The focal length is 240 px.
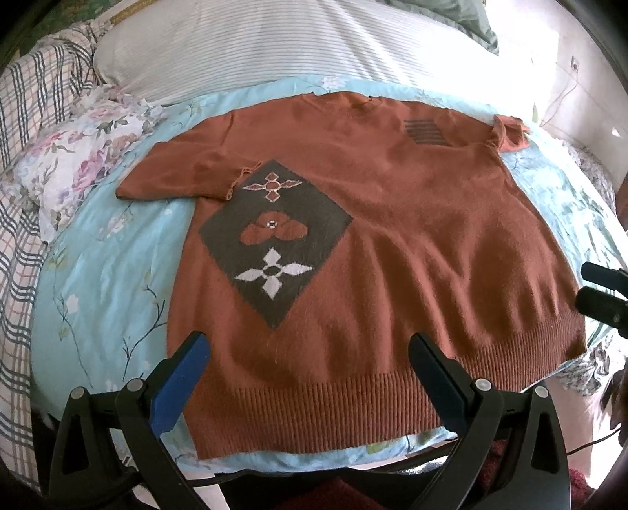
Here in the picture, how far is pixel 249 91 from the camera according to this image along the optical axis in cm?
46.7

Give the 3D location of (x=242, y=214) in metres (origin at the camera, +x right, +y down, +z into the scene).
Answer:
(-0.078, -0.057, 0.271)

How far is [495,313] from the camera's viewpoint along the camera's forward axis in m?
0.180

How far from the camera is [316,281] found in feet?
0.707

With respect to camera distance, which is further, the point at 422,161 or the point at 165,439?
the point at 422,161

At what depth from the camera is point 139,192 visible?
302mm

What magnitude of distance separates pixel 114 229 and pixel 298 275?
11.78 inches

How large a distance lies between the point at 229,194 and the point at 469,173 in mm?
344

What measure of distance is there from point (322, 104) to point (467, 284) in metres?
0.407

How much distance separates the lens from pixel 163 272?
9.22 inches

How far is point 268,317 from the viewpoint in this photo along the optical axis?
0.198 meters

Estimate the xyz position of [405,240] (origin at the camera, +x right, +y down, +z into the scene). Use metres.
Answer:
(0.098, -0.024, 0.236)

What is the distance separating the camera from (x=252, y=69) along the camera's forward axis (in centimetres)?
45.0

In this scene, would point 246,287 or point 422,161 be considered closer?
point 246,287

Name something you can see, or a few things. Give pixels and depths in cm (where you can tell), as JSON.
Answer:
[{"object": "light blue floral sheet", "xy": [102, 275], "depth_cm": 23.3}, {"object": "rust-orange short-sleeved knit sweater", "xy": [393, 251], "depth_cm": 22.9}, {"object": "plaid blanket", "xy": [24, 118]}, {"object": "large white striped pillow", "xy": [294, 43]}, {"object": "floral pillow", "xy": [75, 157]}]

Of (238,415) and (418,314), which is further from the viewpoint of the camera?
(418,314)

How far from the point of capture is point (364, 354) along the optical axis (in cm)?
17.7

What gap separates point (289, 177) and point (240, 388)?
0.830ft
